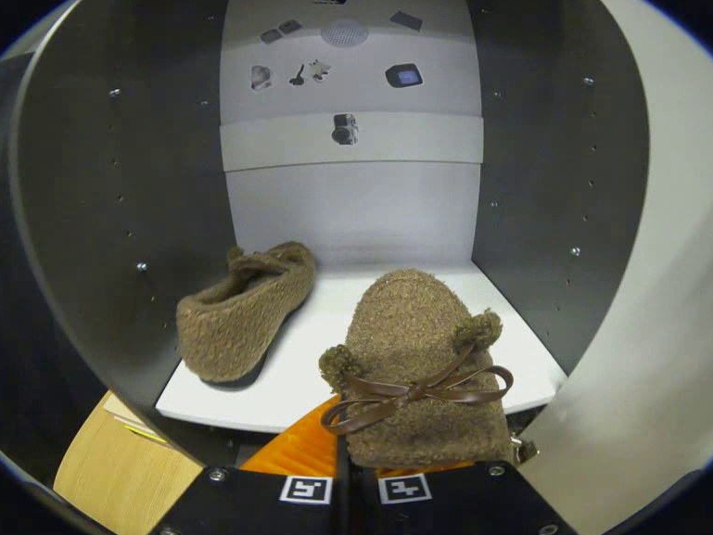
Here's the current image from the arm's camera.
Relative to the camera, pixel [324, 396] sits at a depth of 20.5 cm.
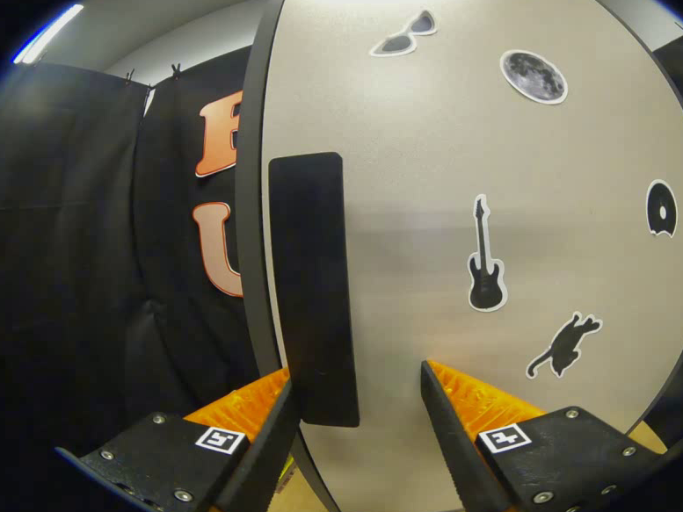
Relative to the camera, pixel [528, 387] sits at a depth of 13.0 cm.
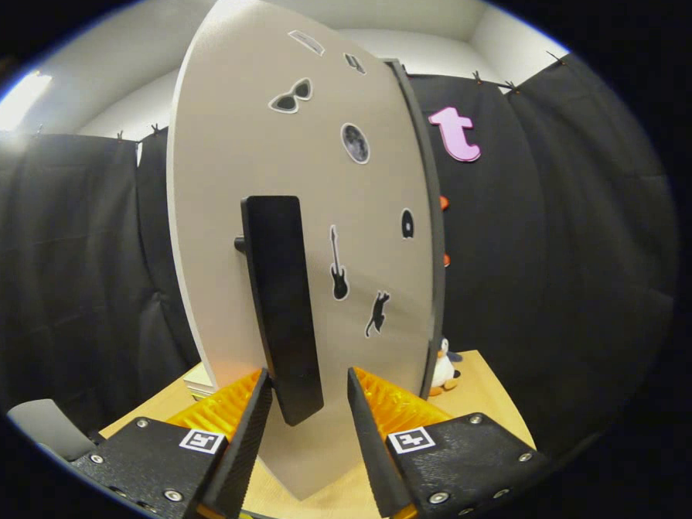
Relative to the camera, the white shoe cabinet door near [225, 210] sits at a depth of 11.7 cm.
